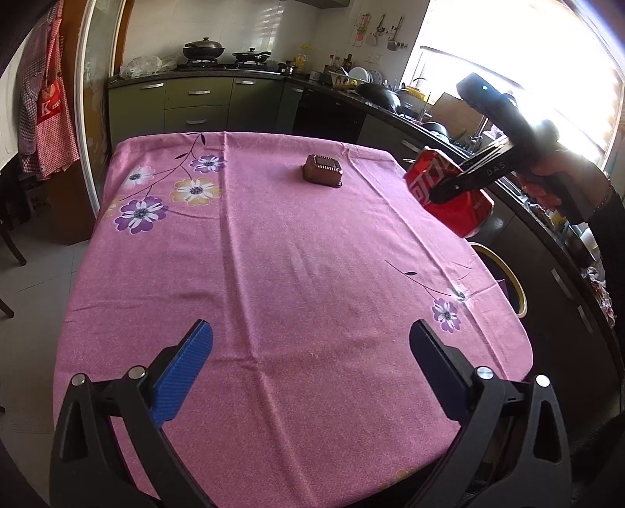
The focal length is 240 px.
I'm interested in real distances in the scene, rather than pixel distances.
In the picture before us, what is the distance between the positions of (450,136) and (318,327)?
1365mm

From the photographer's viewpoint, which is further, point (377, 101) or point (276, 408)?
point (377, 101)

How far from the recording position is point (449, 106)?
42.09 inches

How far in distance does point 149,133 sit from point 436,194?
5.718ft

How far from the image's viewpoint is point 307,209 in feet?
1.071

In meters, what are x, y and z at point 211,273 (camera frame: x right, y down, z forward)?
(-0.094, 0.017, 0.216)

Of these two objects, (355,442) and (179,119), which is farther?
(179,119)

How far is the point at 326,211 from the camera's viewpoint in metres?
0.336

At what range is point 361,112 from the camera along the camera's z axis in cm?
103.5

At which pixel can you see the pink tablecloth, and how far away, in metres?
(273, 254), 0.253 metres

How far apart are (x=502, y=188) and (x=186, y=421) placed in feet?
3.147

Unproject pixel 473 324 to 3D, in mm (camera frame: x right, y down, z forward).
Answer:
(213, 89, 252)

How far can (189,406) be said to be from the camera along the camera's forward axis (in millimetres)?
129

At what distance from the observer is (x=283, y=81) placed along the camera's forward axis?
1456mm

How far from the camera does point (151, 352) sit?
0.480ft

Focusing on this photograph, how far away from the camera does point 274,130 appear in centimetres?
173.7

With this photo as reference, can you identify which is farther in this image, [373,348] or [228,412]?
[373,348]

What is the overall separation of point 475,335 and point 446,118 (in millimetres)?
1378

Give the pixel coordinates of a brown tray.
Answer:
(323,170)
